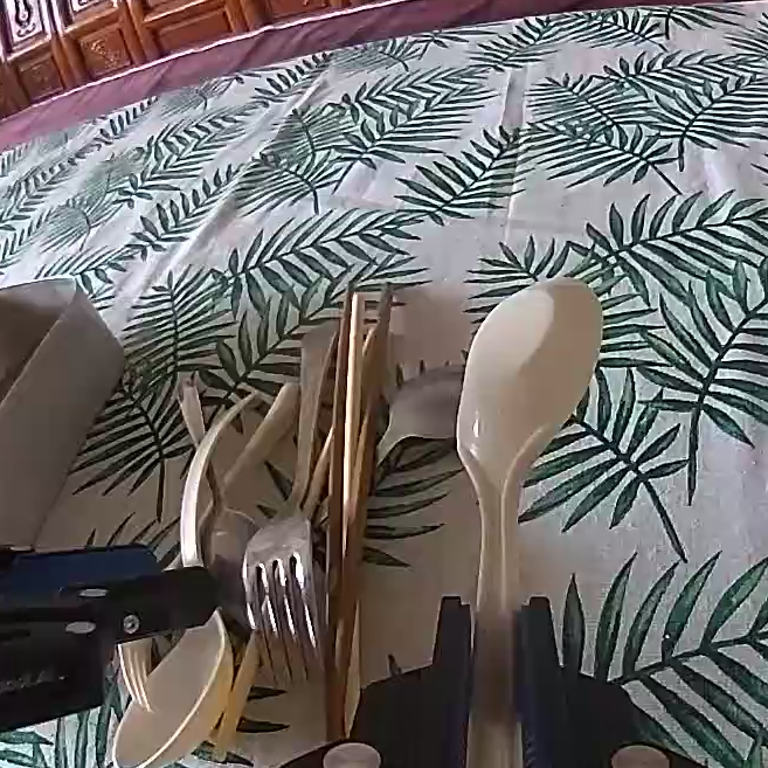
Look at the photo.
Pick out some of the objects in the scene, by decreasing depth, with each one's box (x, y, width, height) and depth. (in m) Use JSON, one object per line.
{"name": "metal spoon", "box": [376, 368, 89, 101], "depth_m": 0.275}
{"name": "metal fork", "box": [243, 327, 92, 357], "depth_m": 0.218}

